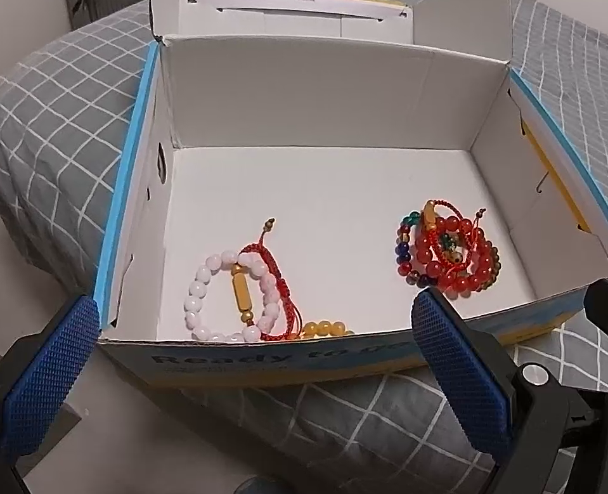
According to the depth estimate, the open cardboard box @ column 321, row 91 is 31.8 centimetres from the camera.
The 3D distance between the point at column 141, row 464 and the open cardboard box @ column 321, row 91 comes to 73.1 centimetres.
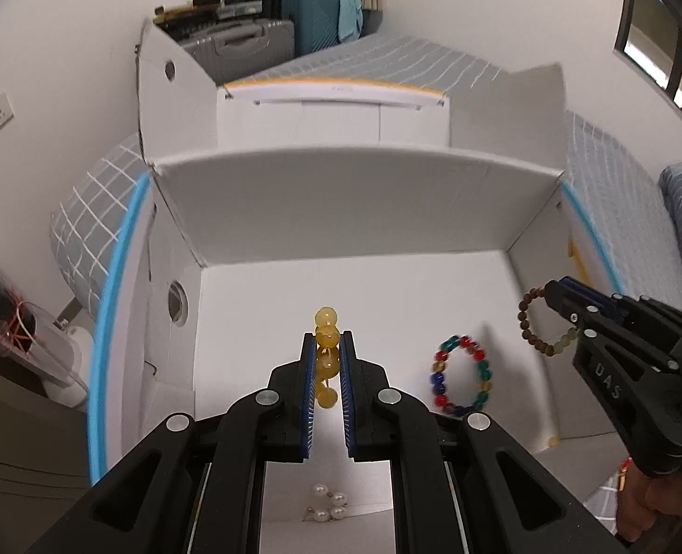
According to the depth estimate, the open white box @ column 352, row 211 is 21.1 centimetres from the camera.
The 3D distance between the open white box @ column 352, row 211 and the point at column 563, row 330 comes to 22.2 centimetres.
